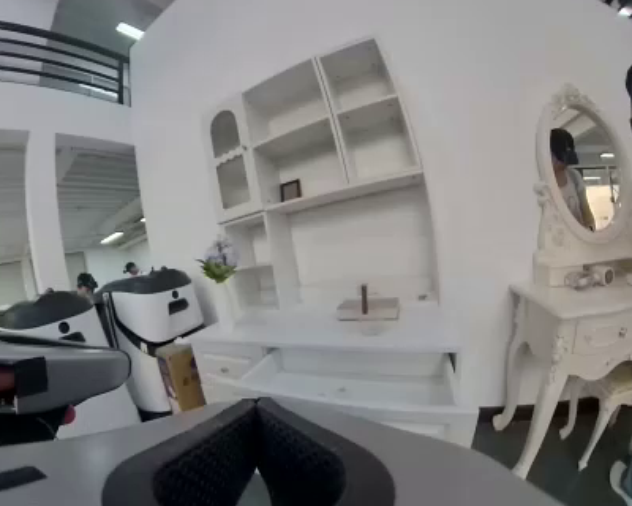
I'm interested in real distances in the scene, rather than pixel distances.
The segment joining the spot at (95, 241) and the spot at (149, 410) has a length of 426 centimeters.
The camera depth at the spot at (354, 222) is 124 centimeters.
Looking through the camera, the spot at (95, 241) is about 342 centimeters away.
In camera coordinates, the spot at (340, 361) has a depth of 75 centimeters.
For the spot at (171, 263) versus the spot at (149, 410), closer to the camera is the spot at (149, 410).
